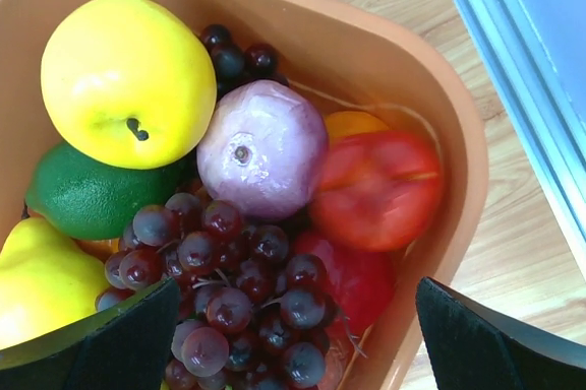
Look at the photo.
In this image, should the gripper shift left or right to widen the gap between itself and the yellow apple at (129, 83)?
Right
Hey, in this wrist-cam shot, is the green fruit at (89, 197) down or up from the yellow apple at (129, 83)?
Down
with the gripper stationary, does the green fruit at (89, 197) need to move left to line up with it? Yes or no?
No
